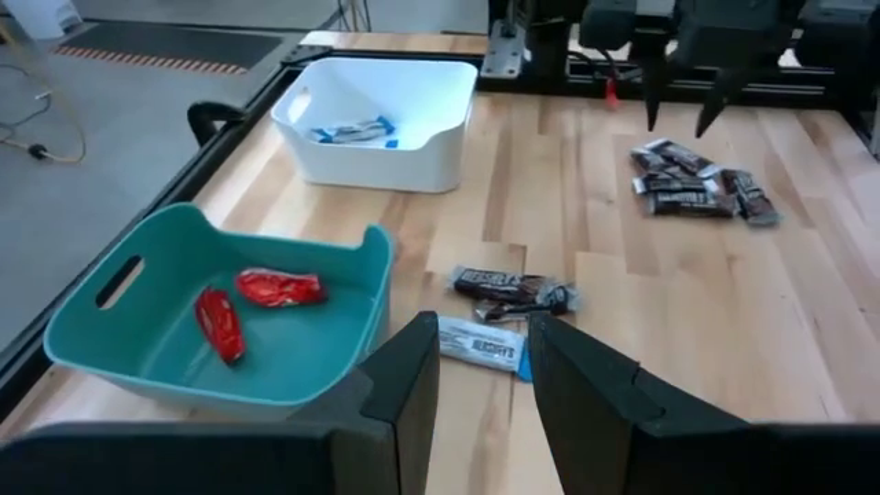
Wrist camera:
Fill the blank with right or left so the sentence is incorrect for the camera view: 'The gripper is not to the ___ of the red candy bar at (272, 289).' right
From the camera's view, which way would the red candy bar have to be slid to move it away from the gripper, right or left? left
